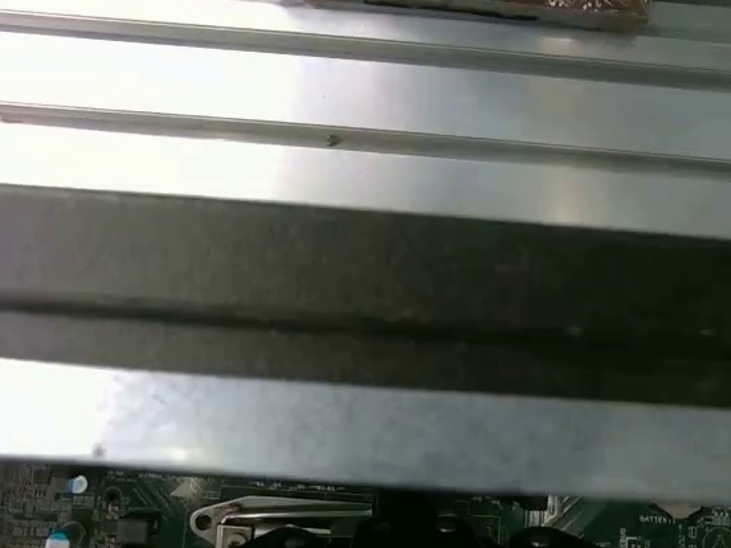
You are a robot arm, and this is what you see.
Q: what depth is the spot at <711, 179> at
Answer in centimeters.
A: Approximately 22.5cm.
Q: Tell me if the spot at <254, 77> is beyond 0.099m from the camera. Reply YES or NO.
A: YES
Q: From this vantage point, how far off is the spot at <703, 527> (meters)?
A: That's 0.177m.
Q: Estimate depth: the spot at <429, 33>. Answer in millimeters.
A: 226mm.
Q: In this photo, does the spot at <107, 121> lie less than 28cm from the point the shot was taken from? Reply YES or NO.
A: YES
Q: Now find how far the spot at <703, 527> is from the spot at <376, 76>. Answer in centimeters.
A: 21.1cm or so.
